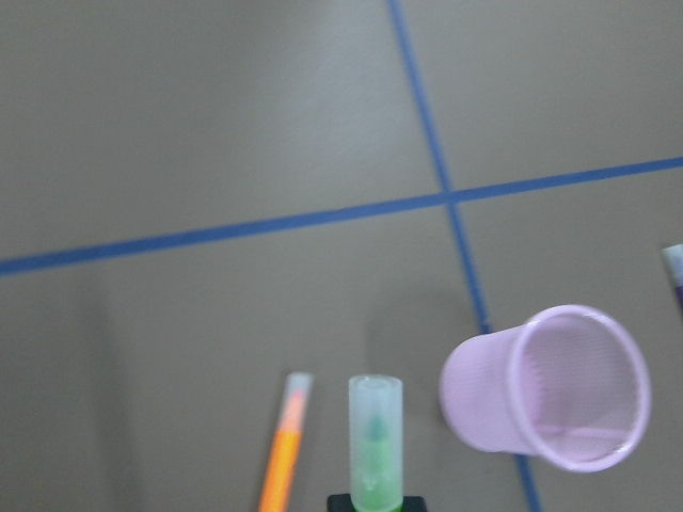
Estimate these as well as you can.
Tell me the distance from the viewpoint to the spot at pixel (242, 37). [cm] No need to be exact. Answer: 42 centimetres
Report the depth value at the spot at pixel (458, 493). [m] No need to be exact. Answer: 0.35 metres
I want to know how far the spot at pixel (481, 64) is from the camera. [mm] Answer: 472 millimetres
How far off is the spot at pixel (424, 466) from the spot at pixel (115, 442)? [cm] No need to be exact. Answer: 21 centimetres
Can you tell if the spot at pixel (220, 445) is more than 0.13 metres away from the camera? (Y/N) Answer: Y
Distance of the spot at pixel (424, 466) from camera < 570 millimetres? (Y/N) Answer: Y
